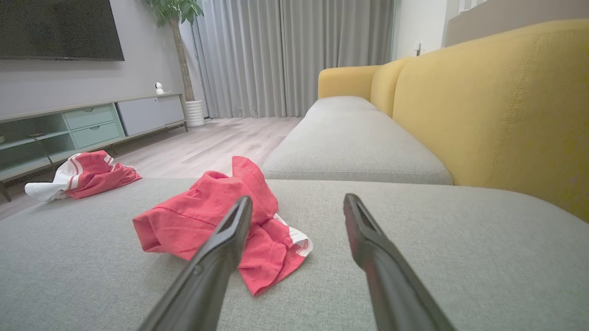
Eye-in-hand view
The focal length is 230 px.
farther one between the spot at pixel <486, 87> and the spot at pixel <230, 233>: spot at pixel <486, 87>
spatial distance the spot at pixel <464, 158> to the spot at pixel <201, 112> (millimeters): 3416
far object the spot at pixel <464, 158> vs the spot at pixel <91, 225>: spot at pixel <464, 158>
